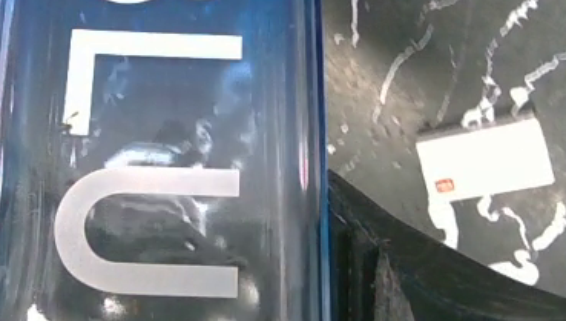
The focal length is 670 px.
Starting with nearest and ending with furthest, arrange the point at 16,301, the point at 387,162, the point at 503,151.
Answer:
the point at 16,301 < the point at 503,151 < the point at 387,162

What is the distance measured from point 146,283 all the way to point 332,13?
25.1 cm

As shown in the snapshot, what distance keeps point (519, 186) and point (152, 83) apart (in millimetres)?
255

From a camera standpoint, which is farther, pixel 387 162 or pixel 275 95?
pixel 387 162

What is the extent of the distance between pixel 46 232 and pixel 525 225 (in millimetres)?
291

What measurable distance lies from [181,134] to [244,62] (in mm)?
16

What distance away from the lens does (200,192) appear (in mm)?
106

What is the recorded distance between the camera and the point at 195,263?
10.4cm

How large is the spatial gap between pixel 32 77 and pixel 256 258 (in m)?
0.047

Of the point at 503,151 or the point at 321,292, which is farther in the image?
the point at 503,151

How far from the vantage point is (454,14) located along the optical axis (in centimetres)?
32.0

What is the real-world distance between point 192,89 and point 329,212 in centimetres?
3.0

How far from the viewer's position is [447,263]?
0.093 metres

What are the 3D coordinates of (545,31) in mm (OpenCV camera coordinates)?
(117, -59, 314)

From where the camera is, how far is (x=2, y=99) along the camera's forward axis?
10.5 cm

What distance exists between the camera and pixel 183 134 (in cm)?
10.8

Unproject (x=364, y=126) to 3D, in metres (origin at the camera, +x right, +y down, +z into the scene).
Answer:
(0.040, -0.018, 0.348)

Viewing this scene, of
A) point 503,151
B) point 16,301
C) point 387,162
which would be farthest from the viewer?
point 387,162

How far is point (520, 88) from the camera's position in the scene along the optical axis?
1.066ft

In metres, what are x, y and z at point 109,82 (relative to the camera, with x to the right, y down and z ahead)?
(-0.029, -0.013, 0.108)

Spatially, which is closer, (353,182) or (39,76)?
(39,76)

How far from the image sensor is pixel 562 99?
1.059ft

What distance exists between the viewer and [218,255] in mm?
104
